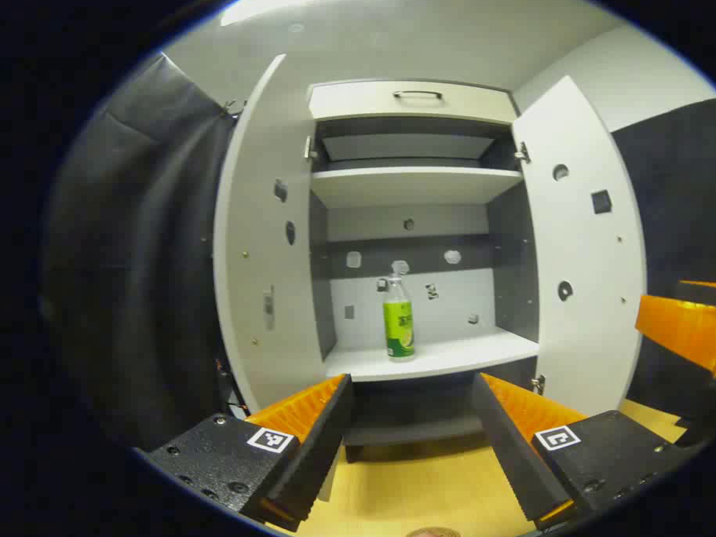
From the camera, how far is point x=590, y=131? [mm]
191 mm
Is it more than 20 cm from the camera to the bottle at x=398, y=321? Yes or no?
yes
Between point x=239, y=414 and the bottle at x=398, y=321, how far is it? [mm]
795 mm
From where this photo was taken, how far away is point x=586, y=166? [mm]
226 mm
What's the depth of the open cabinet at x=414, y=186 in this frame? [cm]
55.2 cm
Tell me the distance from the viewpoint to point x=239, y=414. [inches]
28.7 in
